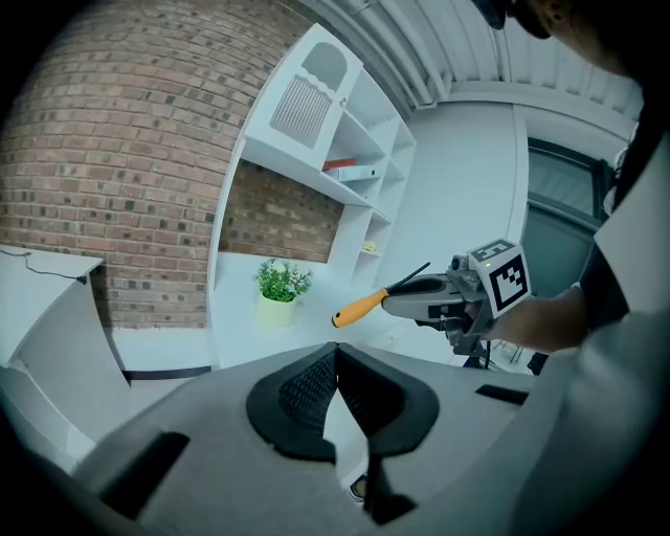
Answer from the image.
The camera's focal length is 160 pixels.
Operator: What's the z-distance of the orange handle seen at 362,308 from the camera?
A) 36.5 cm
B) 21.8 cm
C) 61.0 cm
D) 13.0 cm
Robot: B) 21.8 cm
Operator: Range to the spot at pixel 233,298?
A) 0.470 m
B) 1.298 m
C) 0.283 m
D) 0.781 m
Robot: A) 0.470 m
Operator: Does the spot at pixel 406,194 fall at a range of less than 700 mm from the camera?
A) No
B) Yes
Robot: A) No
